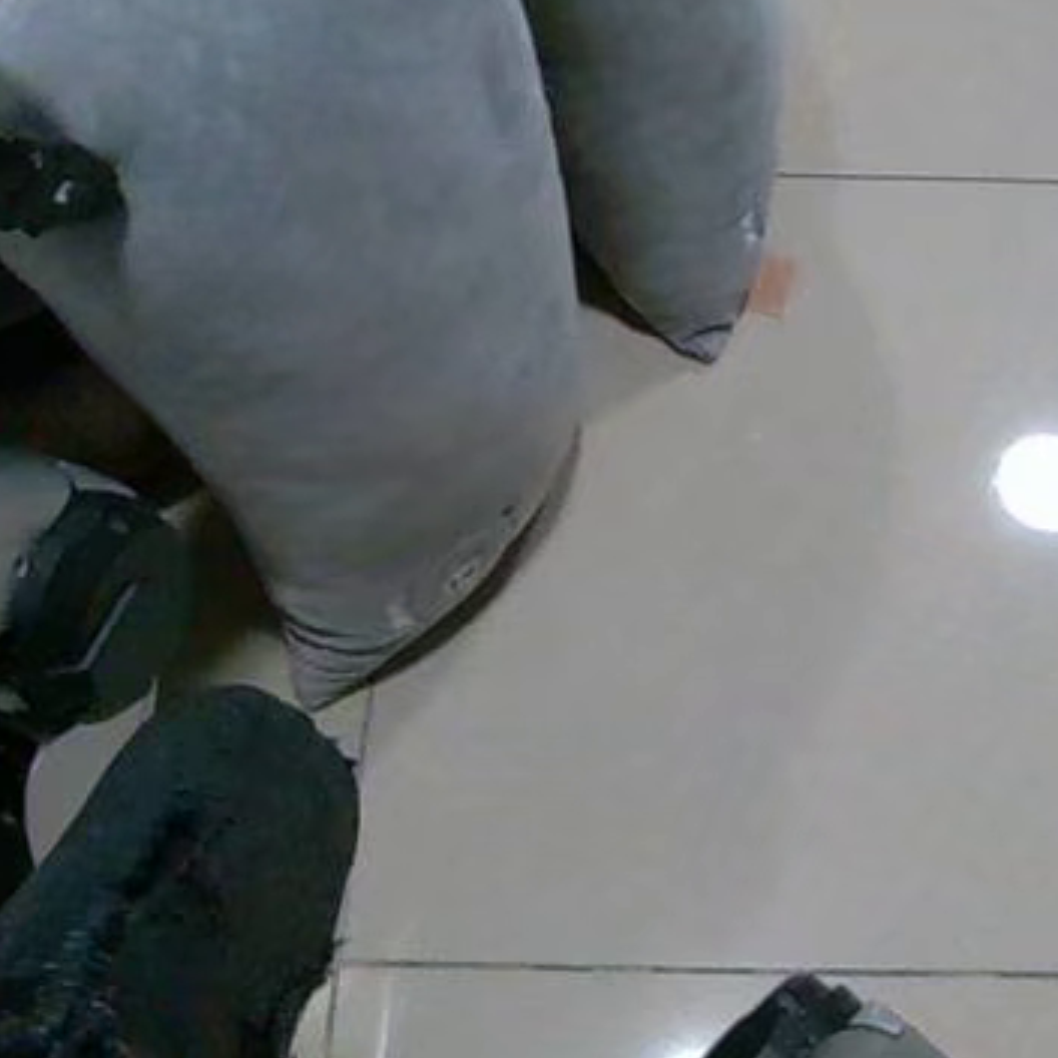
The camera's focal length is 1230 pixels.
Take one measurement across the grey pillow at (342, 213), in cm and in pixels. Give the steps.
Real span ≈ 21.8 cm
Edge pixels: (111, 371), (536, 81)
Apparent span = √((536 - 111)² + (371 - 81)²) = 515 px
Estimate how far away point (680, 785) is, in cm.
70.8
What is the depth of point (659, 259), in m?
0.75
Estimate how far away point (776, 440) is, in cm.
79.8
